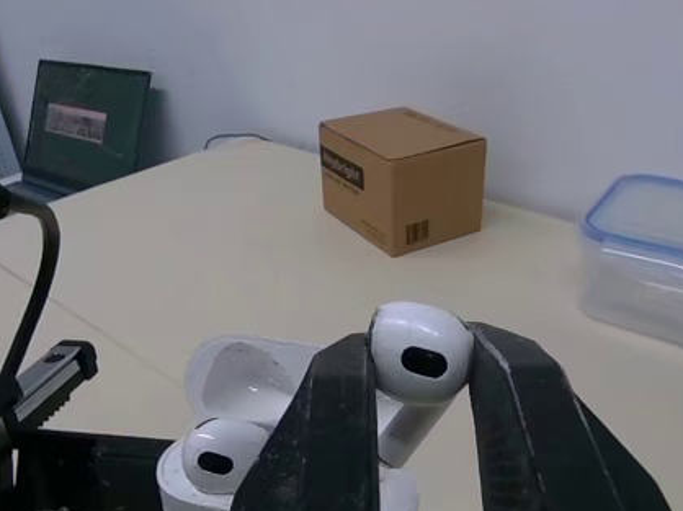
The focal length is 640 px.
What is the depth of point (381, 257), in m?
0.567
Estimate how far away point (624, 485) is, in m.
0.065
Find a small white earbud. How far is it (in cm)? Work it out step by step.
Pixel: (221, 448)
Endpoints: (200, 490), (234, 422)
Apparent size = sqrt((234 - 200)^2 + (490 - 422)^2) = 76 px
Real size: about 1.4 cm
Depth = focal length * real size / apparent size = 640 * 1.4 / 76 = 11.8 cm
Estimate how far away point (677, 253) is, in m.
0.421
